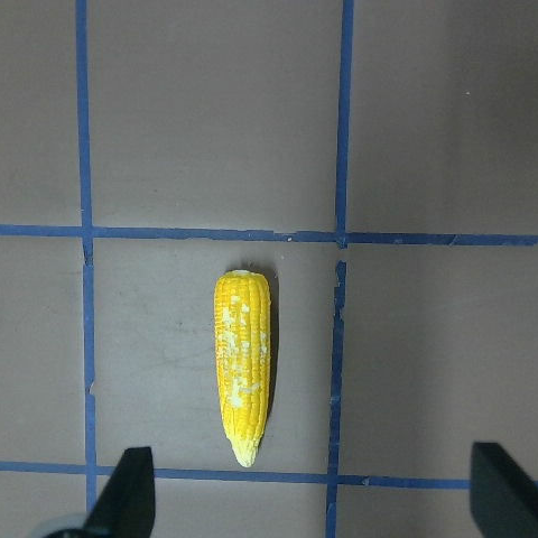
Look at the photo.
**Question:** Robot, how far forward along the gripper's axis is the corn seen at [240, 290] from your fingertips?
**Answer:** I'd say 13.5 in.

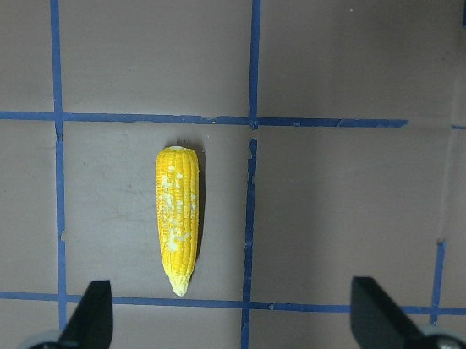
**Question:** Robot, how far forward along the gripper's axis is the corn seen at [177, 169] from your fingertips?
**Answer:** I'd say 13.1 in.

